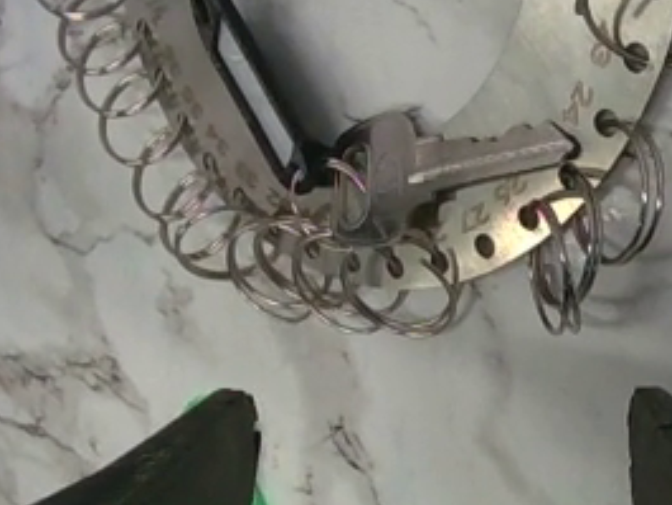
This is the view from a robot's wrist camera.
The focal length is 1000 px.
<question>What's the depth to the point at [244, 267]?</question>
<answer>Roughly 23.0 cm.</answer>
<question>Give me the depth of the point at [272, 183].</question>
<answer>Roughly 21.3 cm.</answer>
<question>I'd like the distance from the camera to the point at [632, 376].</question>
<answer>Roughly 16.4 cm.</answer>
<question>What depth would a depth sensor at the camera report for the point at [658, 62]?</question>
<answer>Roughly 14.5 cm.</answer>
